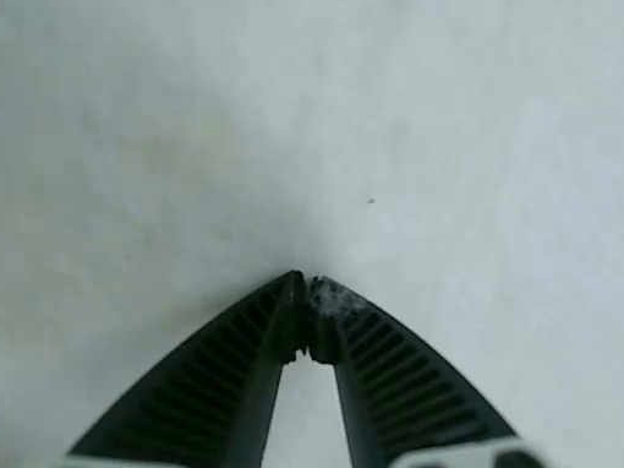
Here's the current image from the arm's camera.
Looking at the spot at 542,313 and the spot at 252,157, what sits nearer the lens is the spot at 252,157.
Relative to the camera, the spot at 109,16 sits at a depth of 118 millimeters.
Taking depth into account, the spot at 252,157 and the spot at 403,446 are 74 millimeters apart.
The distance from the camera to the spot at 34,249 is 127 millimeters.
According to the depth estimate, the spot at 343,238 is 140 millimeters from the camera.
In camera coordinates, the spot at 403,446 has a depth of 85 millimeters.
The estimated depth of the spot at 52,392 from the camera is 136 millimeters.
